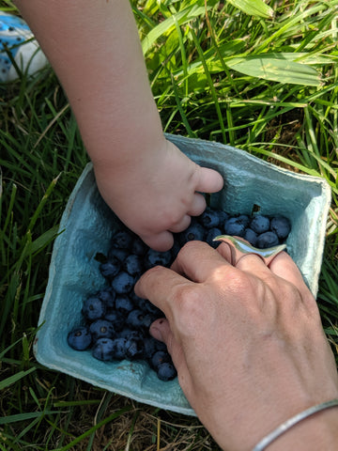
The distance of the point at [327, 153] from the green pulp berry basket at pixel [99, 231] is about 12cm.
The point at [26, 270] has a depth from the camera of 34cm.
The blueberry at pixel [157, 258] lies at roughly 33cm from the camera.
The range from the camera to the silver ring is 32cm.
From the look of it, the point at [251, 354] is 28cm from the camera.
In camera coordinates, the green pulp berry basket has a depth of 34cm.
